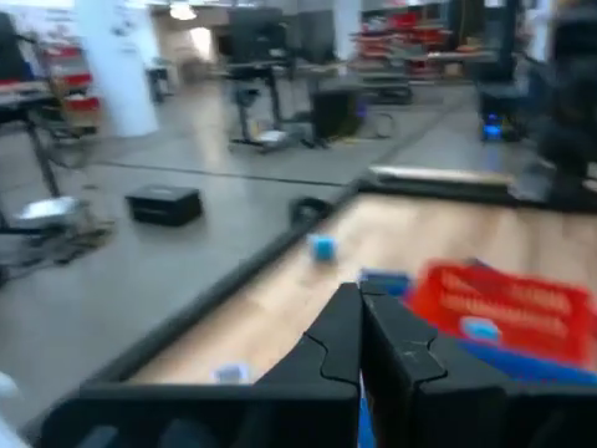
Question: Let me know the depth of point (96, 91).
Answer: 5691mm

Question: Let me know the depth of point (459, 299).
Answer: 423mm

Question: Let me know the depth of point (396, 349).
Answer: 68mm

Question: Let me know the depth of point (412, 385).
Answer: 60mm

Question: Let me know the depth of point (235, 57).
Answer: 3960mm

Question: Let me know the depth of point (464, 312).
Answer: 422mm

